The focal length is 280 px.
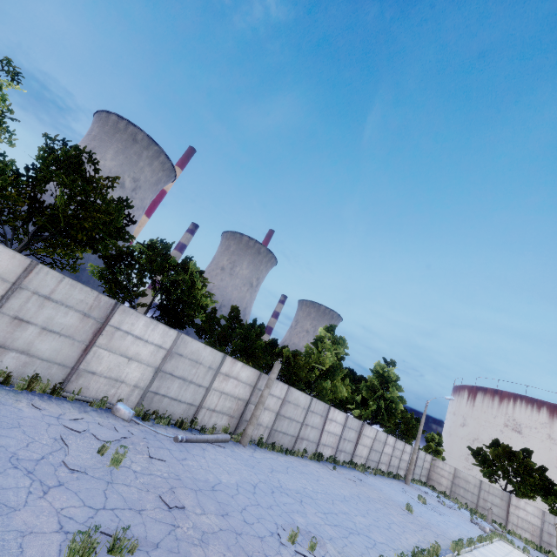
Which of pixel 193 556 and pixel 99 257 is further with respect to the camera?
pixel 99 257

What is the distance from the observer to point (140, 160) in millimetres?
72562

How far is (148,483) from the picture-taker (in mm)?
7324

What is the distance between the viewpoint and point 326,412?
863 inches

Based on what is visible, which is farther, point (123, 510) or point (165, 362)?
point (165, 362)

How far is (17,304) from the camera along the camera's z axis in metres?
9.34

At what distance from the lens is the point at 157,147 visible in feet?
243

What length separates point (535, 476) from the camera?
112 ft

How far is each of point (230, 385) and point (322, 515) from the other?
7127 mm

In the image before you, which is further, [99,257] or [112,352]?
[99,257]

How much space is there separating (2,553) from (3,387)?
21.5 feet

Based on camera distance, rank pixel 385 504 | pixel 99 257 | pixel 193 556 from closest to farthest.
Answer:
pixel 193 556, pixel 99 257, pixel 385 504

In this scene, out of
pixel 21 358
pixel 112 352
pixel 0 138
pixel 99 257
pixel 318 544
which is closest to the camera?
pixel 318 544

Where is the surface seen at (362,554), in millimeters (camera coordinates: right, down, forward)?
(2764, 9092, 9164)

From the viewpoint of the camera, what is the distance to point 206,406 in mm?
14453

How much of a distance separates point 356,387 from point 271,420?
24.8m

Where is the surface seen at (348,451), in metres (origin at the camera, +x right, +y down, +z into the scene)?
(6.08, 15.00, 24.19)

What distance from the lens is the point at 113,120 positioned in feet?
230

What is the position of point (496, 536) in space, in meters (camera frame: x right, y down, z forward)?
(18.16, 21.50, 23.20)

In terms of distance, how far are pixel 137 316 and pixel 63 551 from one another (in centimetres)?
836

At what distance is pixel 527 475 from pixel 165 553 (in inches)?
1886

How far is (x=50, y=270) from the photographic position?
32.4ft

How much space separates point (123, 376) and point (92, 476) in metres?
5.60
